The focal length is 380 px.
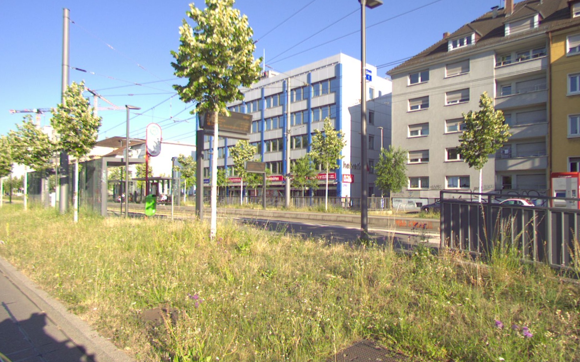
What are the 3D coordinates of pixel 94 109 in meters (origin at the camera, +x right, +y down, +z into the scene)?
(-7.75, -2.76, 15.51)

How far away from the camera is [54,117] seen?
15.1 meters

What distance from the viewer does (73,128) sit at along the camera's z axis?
48.7 feet

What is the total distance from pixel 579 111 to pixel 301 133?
104 feet

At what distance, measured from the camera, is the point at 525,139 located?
1296 inches

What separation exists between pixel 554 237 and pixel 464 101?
35.6m

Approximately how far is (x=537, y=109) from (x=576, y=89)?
3332 mm

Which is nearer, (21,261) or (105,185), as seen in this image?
(21,261)

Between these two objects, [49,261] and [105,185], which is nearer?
[49,261]

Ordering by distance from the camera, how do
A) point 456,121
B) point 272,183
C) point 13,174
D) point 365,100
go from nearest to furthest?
point 365,100
point 13,174
point 456,121
point 272,183

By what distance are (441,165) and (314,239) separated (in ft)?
111

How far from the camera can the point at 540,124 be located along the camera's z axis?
3116cm

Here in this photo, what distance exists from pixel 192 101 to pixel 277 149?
158 feet

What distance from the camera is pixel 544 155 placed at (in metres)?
31.9

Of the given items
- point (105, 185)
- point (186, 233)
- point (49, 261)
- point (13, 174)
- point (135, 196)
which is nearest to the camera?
point (49, 261)

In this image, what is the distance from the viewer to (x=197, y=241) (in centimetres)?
793

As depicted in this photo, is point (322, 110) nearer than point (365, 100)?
No

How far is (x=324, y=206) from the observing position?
25.3m

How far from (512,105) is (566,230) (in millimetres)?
33673

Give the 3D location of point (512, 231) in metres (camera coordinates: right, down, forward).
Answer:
(2.84, 0.62, 4.70)

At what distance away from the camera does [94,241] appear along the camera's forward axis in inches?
405

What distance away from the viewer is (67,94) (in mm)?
14972

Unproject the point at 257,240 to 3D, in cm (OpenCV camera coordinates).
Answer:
(-63, 115, 762)
